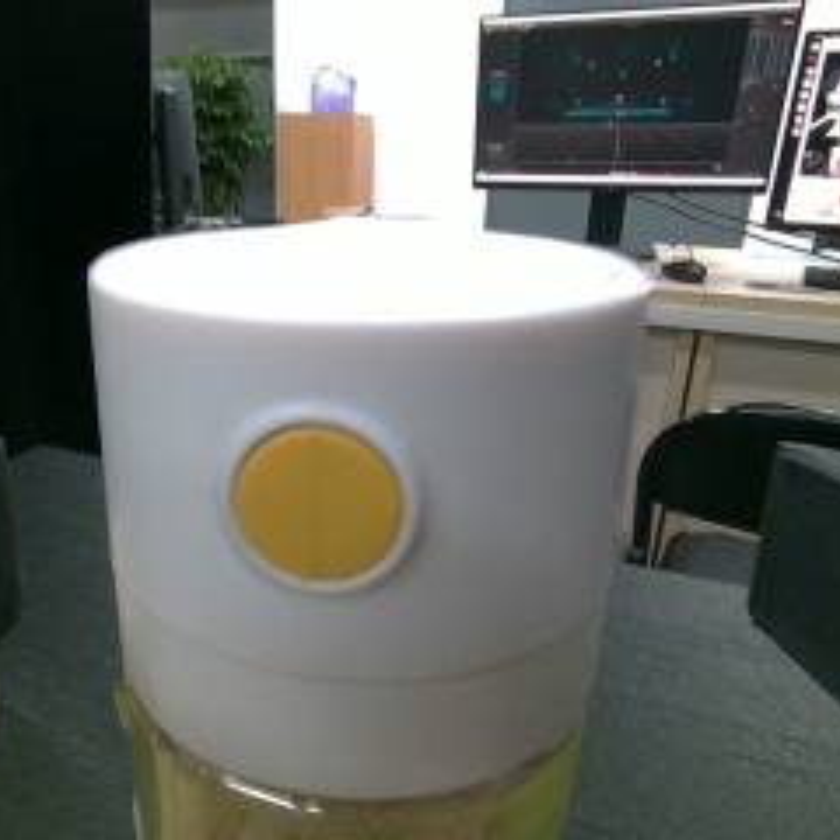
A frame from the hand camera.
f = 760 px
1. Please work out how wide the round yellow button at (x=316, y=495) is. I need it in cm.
about 1.4 centimeters
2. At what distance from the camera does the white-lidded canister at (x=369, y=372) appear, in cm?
about 5.8 centimeters
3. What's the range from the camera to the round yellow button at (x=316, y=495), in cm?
about 6.2 centimeters
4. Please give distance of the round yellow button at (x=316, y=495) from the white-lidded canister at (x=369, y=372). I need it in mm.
about 11 millimeters
